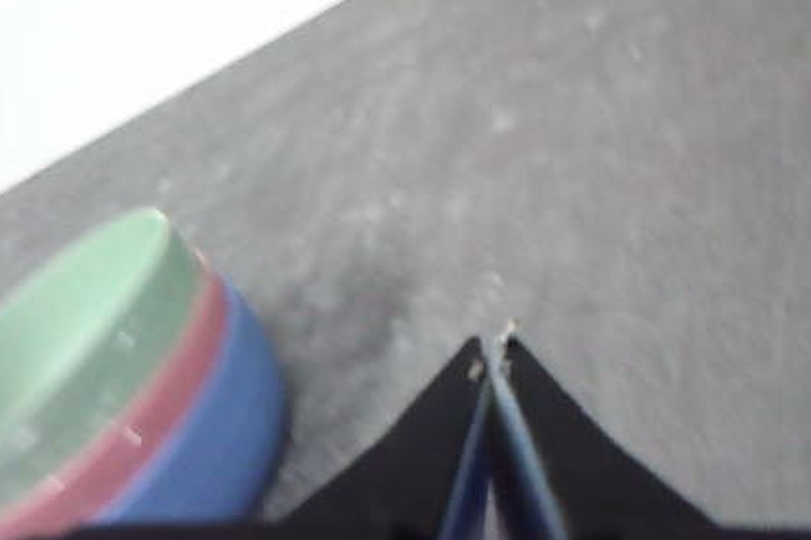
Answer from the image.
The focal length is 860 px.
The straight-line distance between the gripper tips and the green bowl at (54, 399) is 21.8 centimetres.
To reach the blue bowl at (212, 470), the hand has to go left.
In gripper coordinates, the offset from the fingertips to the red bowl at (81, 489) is 14.3 centimetres left, 13.3 centimetres down and 12.8 centimetres forward.
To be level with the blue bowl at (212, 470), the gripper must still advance 15.8 centimetres.
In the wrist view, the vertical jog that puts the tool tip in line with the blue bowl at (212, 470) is 15.0 centimetres down.
